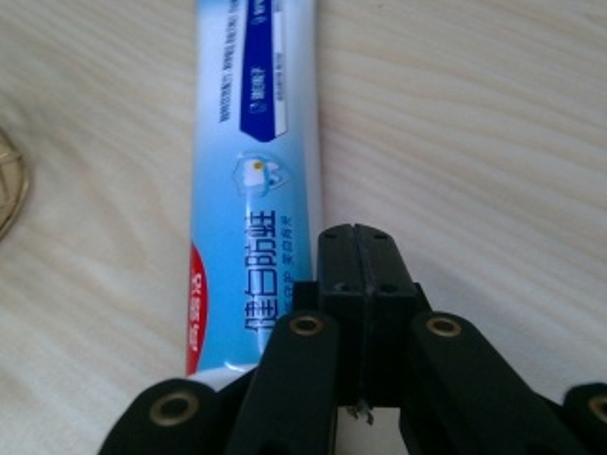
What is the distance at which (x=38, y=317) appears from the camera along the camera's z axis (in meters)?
0.14

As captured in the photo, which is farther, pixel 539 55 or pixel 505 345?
pixel 539 55

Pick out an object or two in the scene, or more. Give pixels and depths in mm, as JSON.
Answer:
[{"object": "toothpaste tube", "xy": [255, 143], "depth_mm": 134}]

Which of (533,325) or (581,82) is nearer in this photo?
(533,325)

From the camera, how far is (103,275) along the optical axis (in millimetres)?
143

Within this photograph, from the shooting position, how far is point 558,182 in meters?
0.14

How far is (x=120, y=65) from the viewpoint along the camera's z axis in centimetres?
18.0

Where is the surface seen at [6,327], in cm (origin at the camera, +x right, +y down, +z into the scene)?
(-9.9, 3.3, 13.8)

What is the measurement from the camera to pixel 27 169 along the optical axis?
16.2 centimetres

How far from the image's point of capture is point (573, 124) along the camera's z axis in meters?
0.15

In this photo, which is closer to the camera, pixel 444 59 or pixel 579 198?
pixel 579 198

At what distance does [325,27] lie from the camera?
0.595ft

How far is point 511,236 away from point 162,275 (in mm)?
119

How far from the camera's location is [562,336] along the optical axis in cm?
12.4

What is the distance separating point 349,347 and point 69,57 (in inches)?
7.23

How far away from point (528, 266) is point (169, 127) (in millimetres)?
141

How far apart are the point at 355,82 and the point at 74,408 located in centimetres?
15.2

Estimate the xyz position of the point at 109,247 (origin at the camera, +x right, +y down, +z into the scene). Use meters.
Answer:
(-0.069, 0.007, 0.146)
